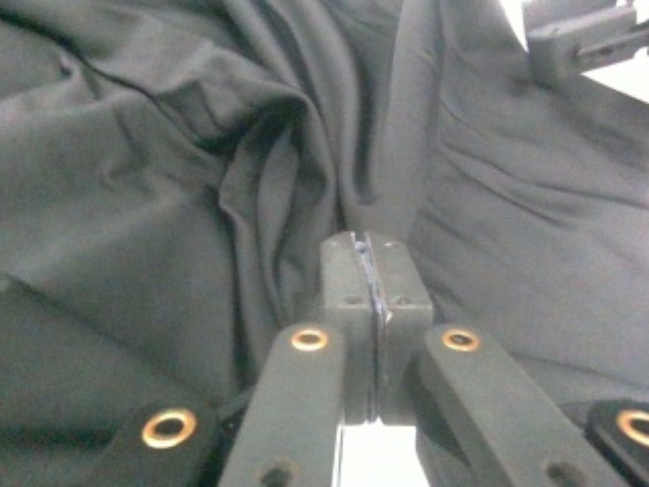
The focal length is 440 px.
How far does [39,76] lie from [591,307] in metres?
0.206

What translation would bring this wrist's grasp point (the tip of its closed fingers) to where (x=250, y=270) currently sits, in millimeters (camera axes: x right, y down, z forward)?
(-28, 0, 6)

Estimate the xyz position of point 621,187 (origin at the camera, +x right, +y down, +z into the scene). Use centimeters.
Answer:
(13.2, -2.5, 19.7)

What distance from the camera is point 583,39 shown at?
0.625 feet

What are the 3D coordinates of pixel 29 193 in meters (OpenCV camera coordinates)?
(-0.069, -0.012, 0.101)

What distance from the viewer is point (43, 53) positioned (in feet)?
0.455

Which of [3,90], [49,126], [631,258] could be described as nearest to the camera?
[49,126]

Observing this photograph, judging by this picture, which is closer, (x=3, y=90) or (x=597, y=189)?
(x=3, y=90)

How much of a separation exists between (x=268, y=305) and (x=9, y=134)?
3.08 inches

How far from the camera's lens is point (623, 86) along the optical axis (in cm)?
22.9

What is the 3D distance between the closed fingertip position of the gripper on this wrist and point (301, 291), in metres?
0.017

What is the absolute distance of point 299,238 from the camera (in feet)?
0.432

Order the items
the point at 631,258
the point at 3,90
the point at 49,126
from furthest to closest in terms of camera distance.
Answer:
the point at 631,258 → the point at 3,90 → the point at 49,126

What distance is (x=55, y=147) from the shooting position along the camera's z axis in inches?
4.14

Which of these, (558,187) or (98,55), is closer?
(98,55)

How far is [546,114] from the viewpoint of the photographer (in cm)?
21.0

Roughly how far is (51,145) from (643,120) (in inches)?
10.08

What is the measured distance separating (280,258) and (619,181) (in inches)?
6.48

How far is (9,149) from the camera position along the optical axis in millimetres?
107

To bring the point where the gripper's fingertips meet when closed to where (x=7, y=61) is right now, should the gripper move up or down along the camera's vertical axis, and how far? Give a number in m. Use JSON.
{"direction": "up", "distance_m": 0.064}

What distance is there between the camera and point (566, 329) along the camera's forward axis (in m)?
0.160

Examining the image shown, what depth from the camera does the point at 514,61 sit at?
221 mm

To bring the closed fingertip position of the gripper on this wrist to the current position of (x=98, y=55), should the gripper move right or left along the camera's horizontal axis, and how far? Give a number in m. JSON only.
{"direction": "left", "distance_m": 0.078}

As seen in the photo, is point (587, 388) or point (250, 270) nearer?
point (250, 270)

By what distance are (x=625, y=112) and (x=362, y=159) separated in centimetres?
15.2

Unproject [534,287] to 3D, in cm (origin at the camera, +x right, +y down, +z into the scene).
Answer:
(7.9, 1.6, 16.6)

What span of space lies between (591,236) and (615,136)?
6.4cm
